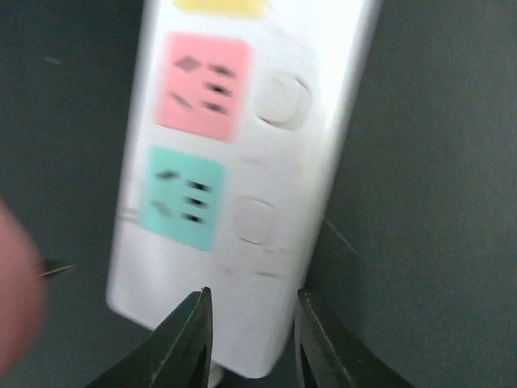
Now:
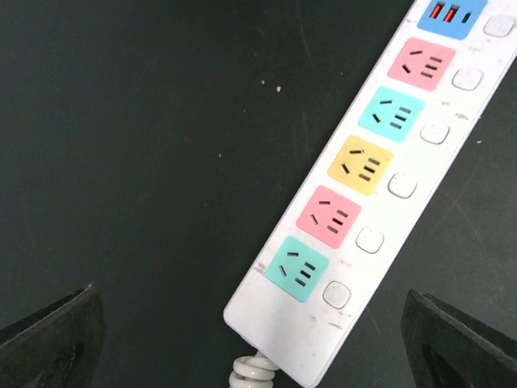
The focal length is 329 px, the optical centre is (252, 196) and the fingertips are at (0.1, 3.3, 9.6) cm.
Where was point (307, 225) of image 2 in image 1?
[171, 115]
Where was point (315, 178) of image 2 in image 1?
[155, 21]
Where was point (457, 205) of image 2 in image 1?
out of view
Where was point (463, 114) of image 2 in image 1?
out of view
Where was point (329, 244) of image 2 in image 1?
[217, 137]
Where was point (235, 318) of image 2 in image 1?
[126, 303]
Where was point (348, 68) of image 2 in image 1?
out of view
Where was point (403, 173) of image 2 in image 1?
out of view
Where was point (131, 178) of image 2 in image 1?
out of view
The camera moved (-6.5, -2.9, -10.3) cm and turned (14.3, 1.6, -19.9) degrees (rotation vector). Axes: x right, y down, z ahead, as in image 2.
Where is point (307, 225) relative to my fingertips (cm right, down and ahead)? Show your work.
In image 1: (171, 115)
Lens distortion: small
With the camera's turn undone = (171, 115) rotated by (-14.3, -1.6, 19.9) degrees = (182, 174)
Disparity in x = 182 - 307 = -125 px
Pixels from centre = 182 - 252 = -70 px
Depth = (focal length * move right - pixels from centre * move ahead) / disparity = (329 * (-6.5) - (-70) * (-10.3)) / (-125) = (-2138.5 - 721) / (-125) = -2859.5 / (-125) = 22.9 cm
Right of the camera = (x - centre x) * depth / focal length = (307 - 252) * 22.9 / 329 = 3.8 cm
Down from the camera = (y - centre y) * depth / focal length = (225 - 196) * 22.9 / 329 = 2.0 cm
From the fingertips = (right, down, depth) - fingertips = (3.8, 2.0, 22.9) - (0.1, 3.3, 9.6) = (3.7, -1.3, 13.3) cm
Between the fingers? no
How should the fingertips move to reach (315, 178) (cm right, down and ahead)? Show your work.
In image 1: (155, 21)
Lens distortion: small
With the camera's turn undone = (155, 21) rotated by (-14.3, -1.6, 19.9) degrees = (201, 93)
Disparity in x = 201 - 315 = -114 px
Pixels from centre = 201 - 252 = -51 px
Depth = (focal length * move right - pixels from centre * move ahead) / disparity = (329 * (-6.5) - (-51) * (-10.3)) / (-114) = (-2138.5 - 525.3) / (-114) = -2663.8 / (-114) = 23.4 cm
Right of the camera = (x - centre x) * depth / focal length = (315 - 252) * 23.4 / 329 = 4.5 cm
Down from the camera = (y - centre y) * depth / focal length = (178 - 196) * 23.4 / 329 = -1.3 cm
From the fingertips = (right, down, depth) - fingertips = (4.5, -1.3, 23.4) - (0.1, 3.3, 9.6) = (4.4, -4.6, 13.8) cm
Between the fingers? no
